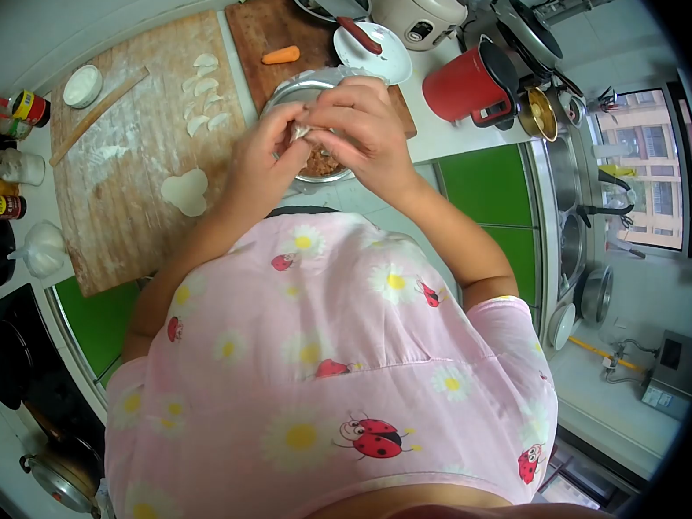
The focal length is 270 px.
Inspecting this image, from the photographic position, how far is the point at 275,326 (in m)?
0.21

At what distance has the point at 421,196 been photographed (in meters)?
0.28

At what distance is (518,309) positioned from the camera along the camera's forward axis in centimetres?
25.9

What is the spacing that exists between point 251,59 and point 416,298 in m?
0.55

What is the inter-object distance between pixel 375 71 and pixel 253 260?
1.680 ft

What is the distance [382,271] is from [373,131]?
0.446ft

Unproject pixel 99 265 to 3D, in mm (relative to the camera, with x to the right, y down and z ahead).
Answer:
(-507, 22, 385)

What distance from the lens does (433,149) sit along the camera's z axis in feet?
2.03

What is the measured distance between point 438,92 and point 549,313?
950 mm

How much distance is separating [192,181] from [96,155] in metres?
0.25

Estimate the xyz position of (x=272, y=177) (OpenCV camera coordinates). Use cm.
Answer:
(-6.3, -7.2, 22.1)

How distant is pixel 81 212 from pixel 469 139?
0.98 meters

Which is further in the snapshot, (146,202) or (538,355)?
(146,202)

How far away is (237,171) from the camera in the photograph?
0.691 ft

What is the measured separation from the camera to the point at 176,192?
1.396ft

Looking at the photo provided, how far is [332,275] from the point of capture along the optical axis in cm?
28.5

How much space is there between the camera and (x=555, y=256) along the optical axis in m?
0.84

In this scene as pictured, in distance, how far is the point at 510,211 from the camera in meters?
2.15

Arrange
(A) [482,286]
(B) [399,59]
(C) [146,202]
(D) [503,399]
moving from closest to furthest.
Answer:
(D) [503,399] → (A) [482,286] → (C) [146,202] → (B) [399,59]

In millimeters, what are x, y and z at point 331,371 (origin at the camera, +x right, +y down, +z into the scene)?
(-9, 83, 189)

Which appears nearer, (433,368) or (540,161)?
(433,368)

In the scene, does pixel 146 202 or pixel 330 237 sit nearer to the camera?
pixel 330 237

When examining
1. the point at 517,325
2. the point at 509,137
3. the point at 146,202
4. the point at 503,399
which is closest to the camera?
the point at 503,399
